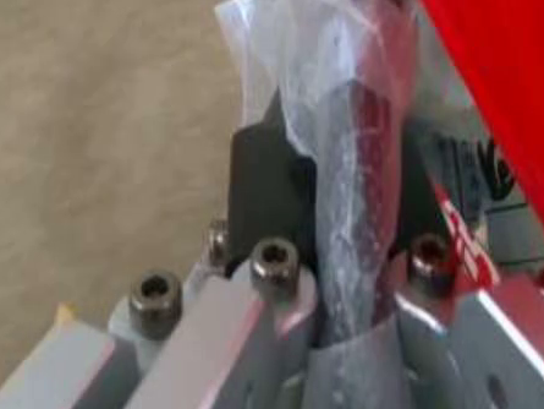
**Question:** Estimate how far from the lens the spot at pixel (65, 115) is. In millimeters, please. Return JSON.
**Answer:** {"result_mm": 294}

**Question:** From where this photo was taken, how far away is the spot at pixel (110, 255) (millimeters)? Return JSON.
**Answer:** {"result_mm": 277}

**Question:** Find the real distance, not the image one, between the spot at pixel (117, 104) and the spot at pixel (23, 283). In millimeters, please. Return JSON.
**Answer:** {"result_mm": 78}

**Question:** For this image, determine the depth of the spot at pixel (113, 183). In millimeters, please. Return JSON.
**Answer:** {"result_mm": 286}

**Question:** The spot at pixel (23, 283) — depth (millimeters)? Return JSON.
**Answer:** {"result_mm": 272}

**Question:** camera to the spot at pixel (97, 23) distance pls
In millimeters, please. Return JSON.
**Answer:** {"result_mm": 308}

